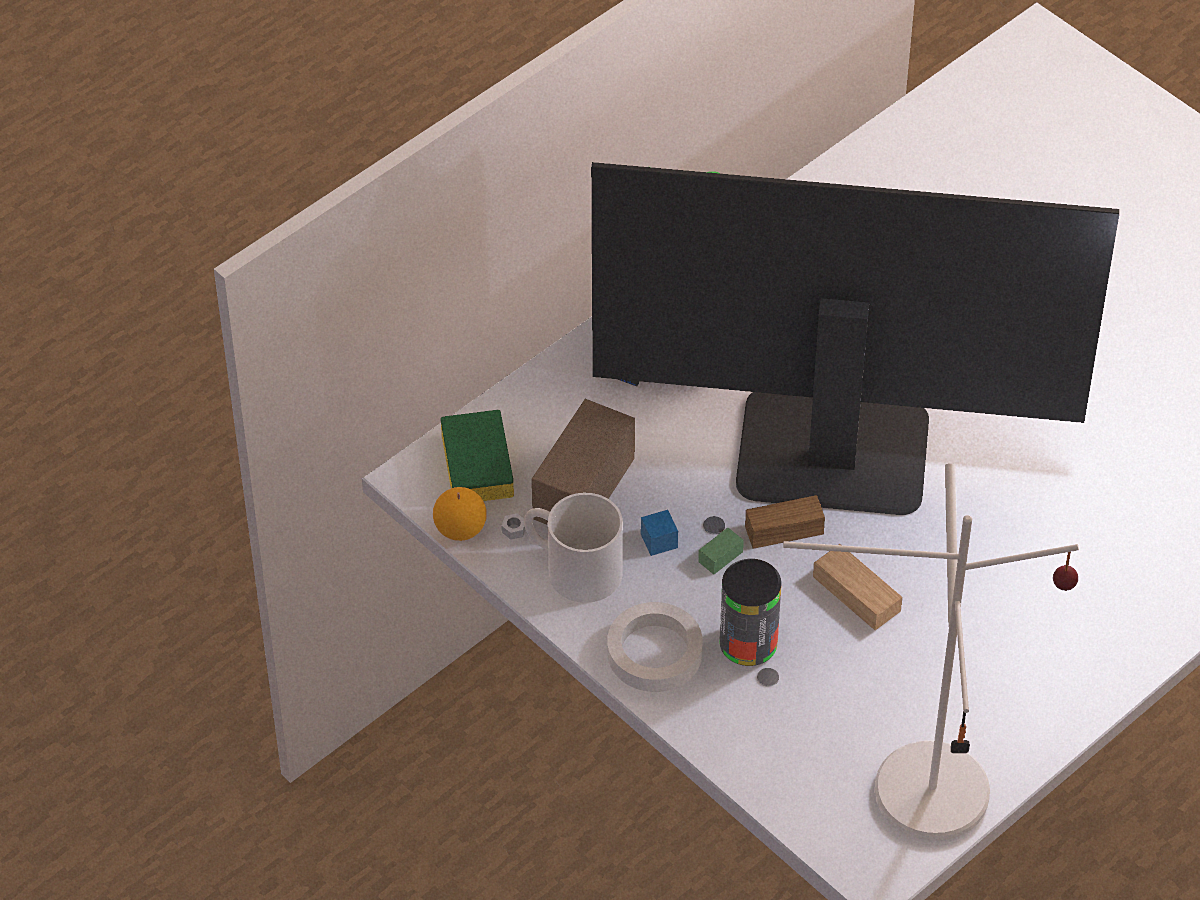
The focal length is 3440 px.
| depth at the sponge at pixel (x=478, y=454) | 13.3 feet |
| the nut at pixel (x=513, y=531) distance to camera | 13.1 feet |
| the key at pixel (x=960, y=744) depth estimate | 11.3 feet |
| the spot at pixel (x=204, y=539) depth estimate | 16.8 feet |
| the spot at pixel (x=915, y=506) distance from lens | 13.2 feet |
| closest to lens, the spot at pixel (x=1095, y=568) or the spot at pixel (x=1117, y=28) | The spot at pixel (x=1095, y=568) |
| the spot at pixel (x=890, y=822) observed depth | 12.3 feet |
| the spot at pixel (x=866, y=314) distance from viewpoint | 12.6 feet |
